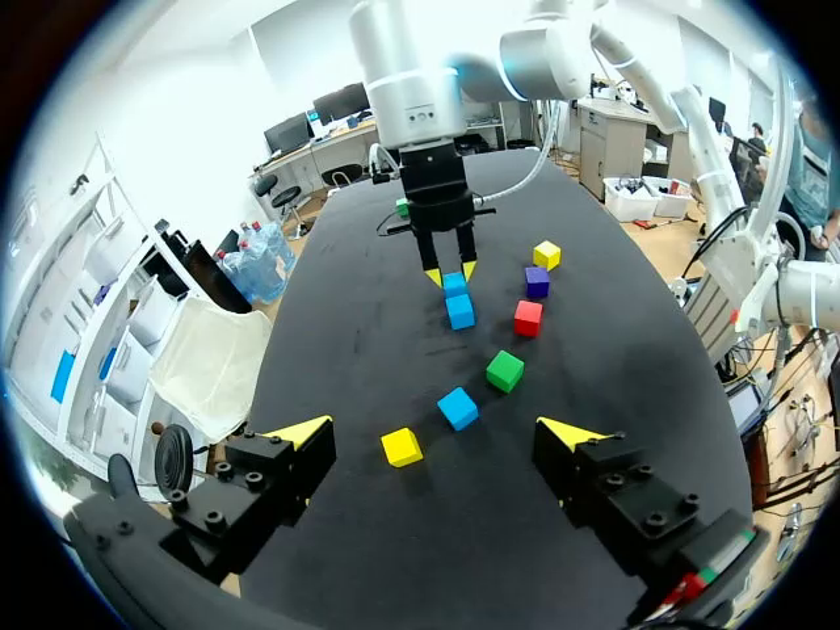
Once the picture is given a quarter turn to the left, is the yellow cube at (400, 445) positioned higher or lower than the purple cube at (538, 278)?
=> Lower
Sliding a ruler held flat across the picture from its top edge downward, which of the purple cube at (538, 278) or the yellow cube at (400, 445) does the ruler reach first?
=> The purple cube
